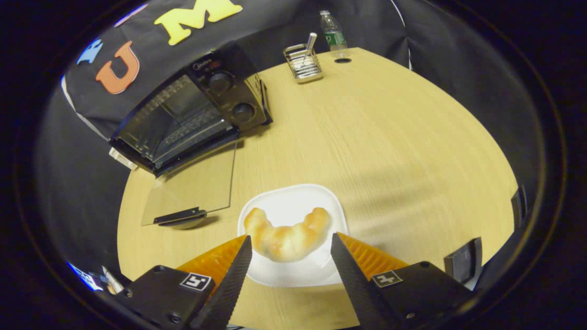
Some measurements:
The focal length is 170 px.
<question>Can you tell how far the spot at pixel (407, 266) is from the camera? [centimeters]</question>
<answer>6.4</answer>
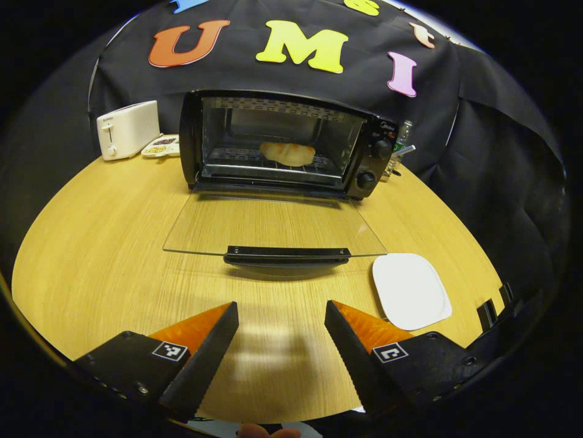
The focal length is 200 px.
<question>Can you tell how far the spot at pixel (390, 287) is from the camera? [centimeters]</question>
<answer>19.3</answer>
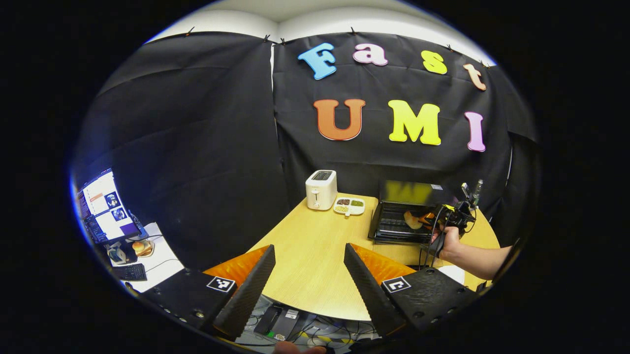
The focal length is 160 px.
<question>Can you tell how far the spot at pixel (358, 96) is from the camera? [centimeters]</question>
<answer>73.6</answer>
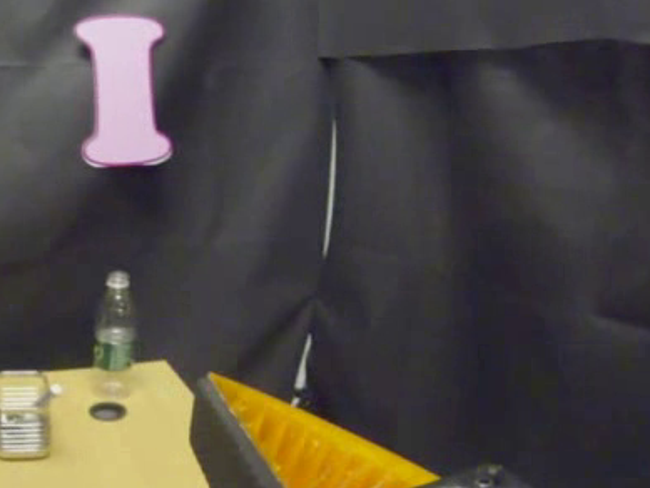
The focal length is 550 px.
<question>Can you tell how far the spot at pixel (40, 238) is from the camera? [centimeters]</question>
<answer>84.5</answer>
